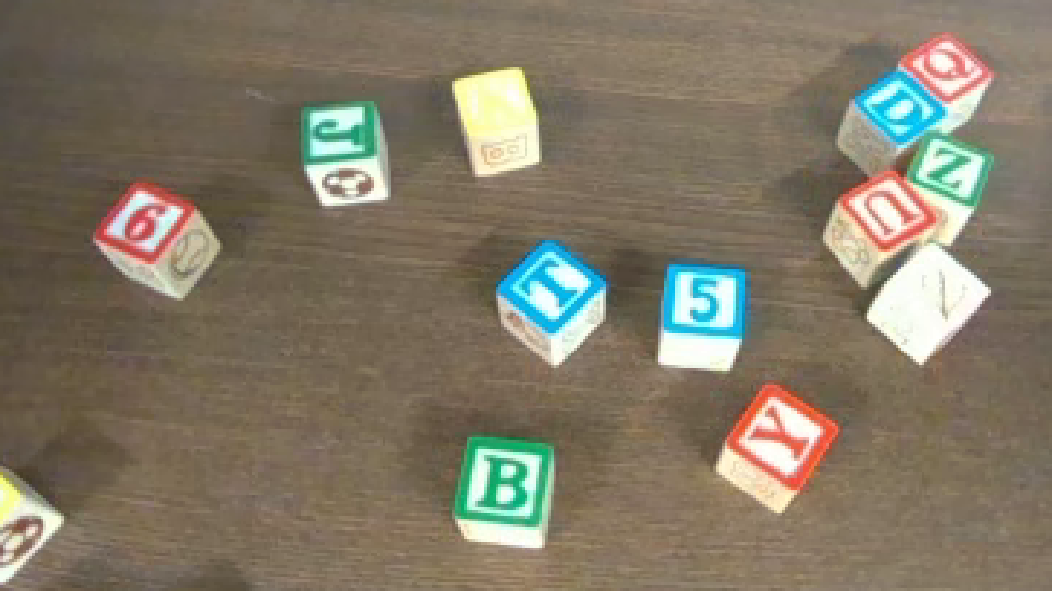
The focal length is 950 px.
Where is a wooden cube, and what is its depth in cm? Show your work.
Location: (781, 438)
Edge pixels: (745, 492), (804, 403)
Size in pixels = sqrt((804 - 745)**2 + (492 - 403)**2) = 107 px
Physical size ~ 3.9 cm
Distance from the camera = focal length * physical size / size in pixels = 950 * 3.9 / 107 = 34.6 cm
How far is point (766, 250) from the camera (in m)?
0.404
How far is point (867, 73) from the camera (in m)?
0.449
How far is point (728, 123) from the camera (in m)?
0.434
